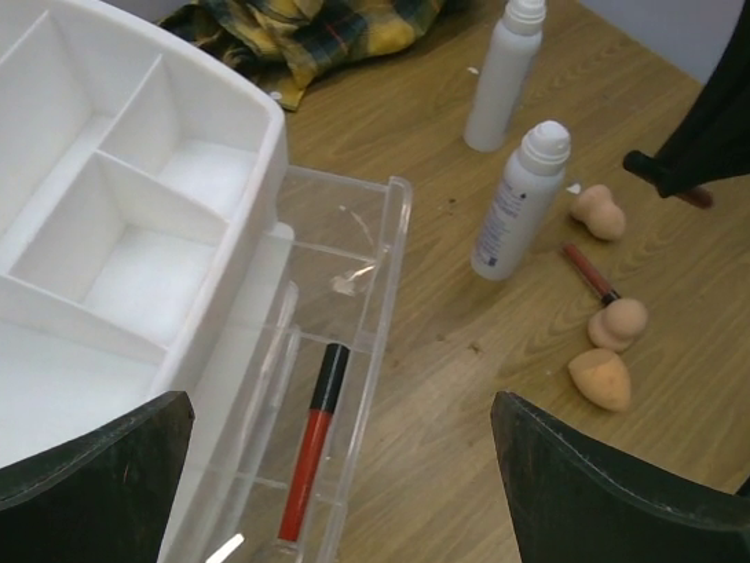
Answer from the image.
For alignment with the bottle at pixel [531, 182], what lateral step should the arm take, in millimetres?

right: 129

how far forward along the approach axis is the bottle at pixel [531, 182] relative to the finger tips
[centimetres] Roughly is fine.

25

